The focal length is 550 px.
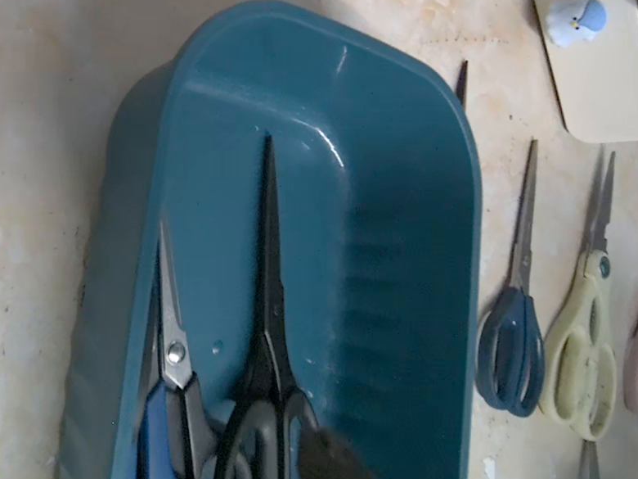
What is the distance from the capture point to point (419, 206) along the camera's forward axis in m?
0.28

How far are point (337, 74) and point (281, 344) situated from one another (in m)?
0.12

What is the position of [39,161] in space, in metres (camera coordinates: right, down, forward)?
(-0.103, -0.026, 0.187)

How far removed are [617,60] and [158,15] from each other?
32.9cm

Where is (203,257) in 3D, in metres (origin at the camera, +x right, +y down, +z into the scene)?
(-0.051, 0.008, 0.243)

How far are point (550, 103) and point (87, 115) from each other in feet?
1.19

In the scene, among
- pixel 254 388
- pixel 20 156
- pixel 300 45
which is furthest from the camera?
pixel 254 388

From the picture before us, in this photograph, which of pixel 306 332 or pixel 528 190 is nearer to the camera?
pixel 306 332

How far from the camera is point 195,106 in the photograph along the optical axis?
23.4cm

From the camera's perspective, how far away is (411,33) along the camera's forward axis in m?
0.34

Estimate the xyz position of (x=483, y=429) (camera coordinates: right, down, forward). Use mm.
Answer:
(91, 105, 409)

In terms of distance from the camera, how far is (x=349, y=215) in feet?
0.98

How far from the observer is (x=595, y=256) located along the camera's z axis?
1.589ft

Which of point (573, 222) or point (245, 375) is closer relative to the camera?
point (245, 375)

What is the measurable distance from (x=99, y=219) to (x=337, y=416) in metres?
0.16

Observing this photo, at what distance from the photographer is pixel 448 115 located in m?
0.26

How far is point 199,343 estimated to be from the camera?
0.24 meters

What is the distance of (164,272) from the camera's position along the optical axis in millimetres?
209

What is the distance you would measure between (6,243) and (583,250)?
1.398 feet

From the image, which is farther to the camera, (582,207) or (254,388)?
(582,207)

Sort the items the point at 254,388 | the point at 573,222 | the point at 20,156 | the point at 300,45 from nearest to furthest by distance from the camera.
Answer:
the point at 20,156 < the point at 300,45 < the point at 254,388 < the point at 573,222

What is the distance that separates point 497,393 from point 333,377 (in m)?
0.15

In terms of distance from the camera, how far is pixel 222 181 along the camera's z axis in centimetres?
24.8
